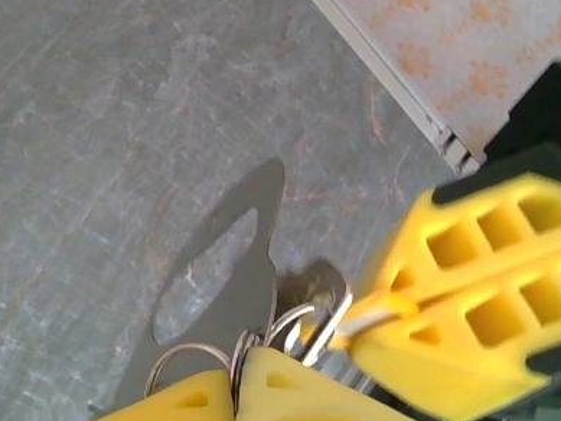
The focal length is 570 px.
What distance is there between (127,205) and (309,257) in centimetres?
17.9

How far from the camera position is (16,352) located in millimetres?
393

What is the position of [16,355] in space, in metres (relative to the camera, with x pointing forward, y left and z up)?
(0.393, 0.187, -0.103)

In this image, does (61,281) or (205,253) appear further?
(205,253)

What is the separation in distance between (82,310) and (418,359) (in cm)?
34.7

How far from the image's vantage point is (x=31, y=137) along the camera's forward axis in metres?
0.439

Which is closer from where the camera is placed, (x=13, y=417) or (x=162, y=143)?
(x=13, y=417)

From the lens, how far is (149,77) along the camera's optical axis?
510 mm

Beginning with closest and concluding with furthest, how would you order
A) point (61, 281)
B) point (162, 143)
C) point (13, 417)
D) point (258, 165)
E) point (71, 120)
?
point (13, 417) < point (61, 281) < point (71, 120) < point (162, 143) < point (258, 165)

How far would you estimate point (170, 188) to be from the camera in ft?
1.608

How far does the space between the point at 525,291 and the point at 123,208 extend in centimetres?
37.5

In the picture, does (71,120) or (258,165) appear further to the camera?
(258,165)

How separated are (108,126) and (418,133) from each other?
364mm

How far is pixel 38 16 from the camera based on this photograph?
0.471m

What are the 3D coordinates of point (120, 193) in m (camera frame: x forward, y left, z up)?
(0.465, 0.134, 0.014)

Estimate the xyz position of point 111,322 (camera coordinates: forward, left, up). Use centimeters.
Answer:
(43.3, 13.1, -8.6)

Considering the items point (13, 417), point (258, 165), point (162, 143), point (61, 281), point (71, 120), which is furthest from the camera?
point (258, 165)

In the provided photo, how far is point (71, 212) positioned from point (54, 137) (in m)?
0.065

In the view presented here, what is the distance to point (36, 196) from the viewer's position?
0.429 m

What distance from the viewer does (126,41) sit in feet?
1.666

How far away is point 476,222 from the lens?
14.3cm

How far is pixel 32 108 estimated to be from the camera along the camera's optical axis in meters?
0.446

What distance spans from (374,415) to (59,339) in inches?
15.25
